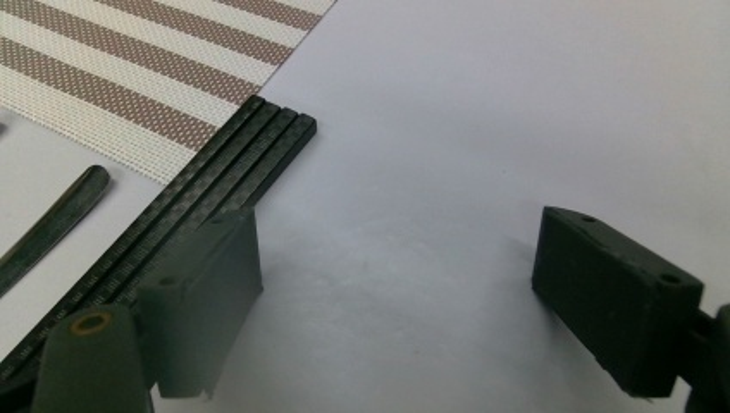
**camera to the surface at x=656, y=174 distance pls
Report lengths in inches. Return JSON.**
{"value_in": 4.7}

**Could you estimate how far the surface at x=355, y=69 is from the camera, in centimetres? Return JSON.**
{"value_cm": 14.1}

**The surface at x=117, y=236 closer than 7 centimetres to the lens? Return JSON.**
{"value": false}

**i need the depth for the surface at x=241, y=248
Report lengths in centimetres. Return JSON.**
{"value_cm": 7.9}

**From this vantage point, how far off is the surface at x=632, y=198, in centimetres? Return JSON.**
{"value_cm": 11.5}

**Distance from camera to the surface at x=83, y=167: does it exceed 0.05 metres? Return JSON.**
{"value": true}

